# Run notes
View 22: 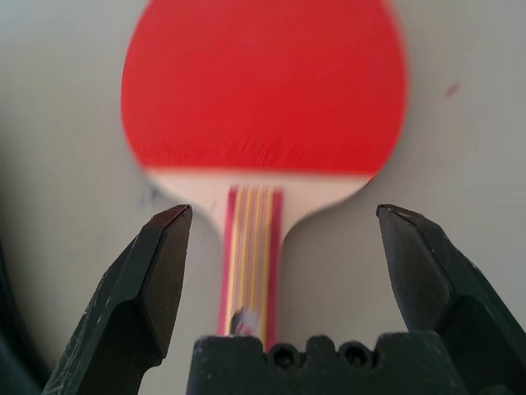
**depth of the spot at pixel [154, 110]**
15.6 cm

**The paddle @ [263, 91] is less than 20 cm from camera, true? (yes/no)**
Yes

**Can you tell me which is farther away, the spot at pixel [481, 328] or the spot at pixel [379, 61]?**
The spot at pixel [379, 61]

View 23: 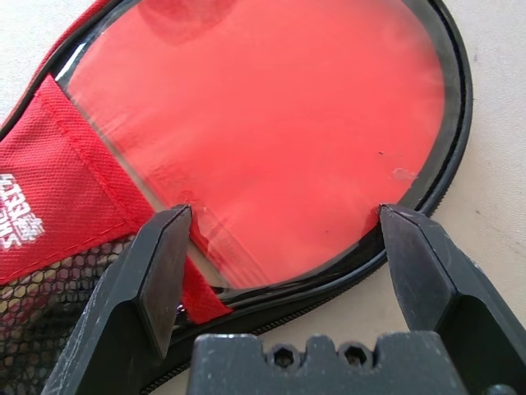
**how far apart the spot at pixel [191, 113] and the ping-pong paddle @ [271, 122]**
3.9 cm

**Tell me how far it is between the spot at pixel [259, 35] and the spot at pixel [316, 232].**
10.7 cm

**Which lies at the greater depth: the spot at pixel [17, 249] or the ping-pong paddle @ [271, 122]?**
The ping-pong paddle @ [271, 122]

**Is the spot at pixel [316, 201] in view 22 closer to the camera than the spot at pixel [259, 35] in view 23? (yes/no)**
Yes

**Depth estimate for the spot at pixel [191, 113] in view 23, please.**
15.5 cm

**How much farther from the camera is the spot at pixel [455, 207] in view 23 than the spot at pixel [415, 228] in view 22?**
3.9 cm

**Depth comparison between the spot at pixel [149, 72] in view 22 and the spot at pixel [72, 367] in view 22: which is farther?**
The spot at pixel [149, 72] in view 22

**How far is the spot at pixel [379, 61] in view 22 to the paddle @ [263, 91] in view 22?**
5.8 cm

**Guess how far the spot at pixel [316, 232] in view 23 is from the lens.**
14.0 cm

